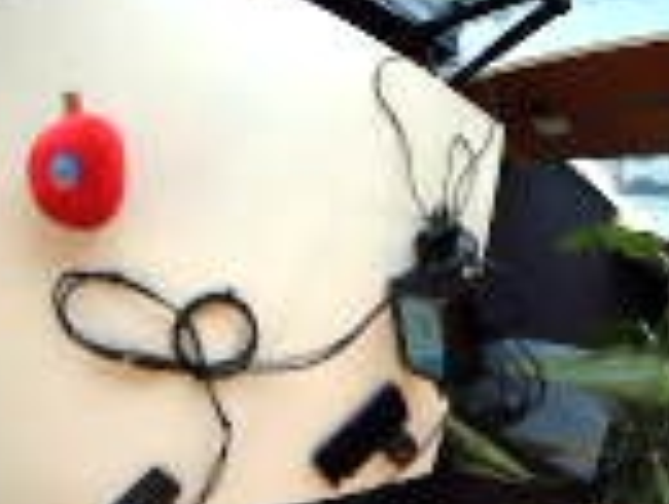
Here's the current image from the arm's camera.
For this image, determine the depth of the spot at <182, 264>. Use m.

The depth is 0.35 m.

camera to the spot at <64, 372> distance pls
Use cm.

I'd estimate 29 cm.

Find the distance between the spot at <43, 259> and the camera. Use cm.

The depth is 28 cm.

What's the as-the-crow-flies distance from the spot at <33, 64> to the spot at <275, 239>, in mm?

~279 mm

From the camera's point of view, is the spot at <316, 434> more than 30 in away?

no

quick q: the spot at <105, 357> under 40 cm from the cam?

yes

